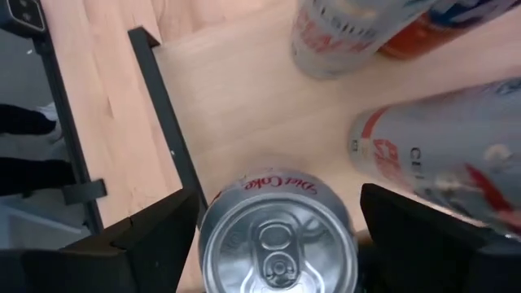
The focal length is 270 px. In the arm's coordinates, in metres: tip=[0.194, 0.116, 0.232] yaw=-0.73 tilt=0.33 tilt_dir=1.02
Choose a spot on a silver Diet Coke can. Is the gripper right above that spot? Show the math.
Silver Diet Coke can: at (277, 243)
Going straight down, the gripper lands at: (283, 193)
Gap right in the picture ≈ -0.003 m
Gap up in the picture ≈ -0.011 m
Picture right, in the arm's axes = (cos(yaw), sin(yaw)) = (cos(-0.73), sin(-0.73)) = (0.745, -0.667)
Picture up, in the arm's axes = (-sin(yaw), cos(yaw)) = (0.667, 0.745)
Move = gap right × picture right + gap up × picture up = -0.003 × (0.745, -0.667) + (-0.011) × (0.667, 0.745) = (-0.010, -0.006) m
Goal = tip + move = (0.194, 0.116) + (-0.010, -0.006) = (0.184, 0.110) m
Distance to move = √((-0.010)² + (-0.006)²) = 0.012 m
Lined up (within 0.02 m)? 0.012 < 0.02, so yes
